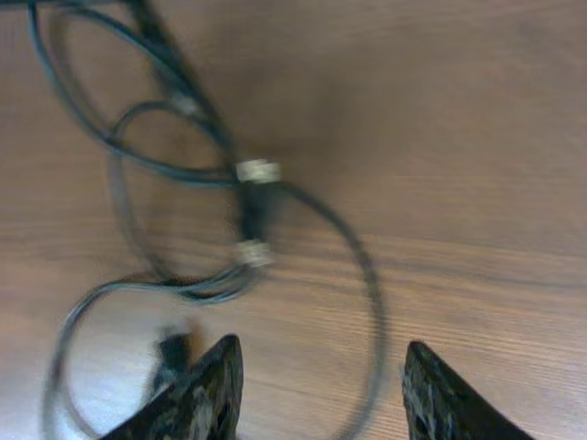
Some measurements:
Prompt: I want to know how far point (297, 102) is from the camera.
Response: 28.5 centimetres

Prompt: How far away from the viewer does point (537, 367) sit?
Response: 20.0 centimetres

Prompt: Quick one: point (475, 127) or point (177, 345), which is farther out from the camera?
Response: Point (177, 345)

Prompt: I need the actual distance from point (537, 367) to point (475, 127), not the on-screen one.
Response: 13.9 centimetres

Prompt: Could you estimate how far point (119, 21) is from the camera?
Response: 38.1 centimetres

Prompt: How far would I have to move to get from point (338, 268) to point (297, 102) in a straight line?
Response: 12.2 centimetres

Prompt: Report the depth value at point (338, 268).
Response: 25.6 centimetres

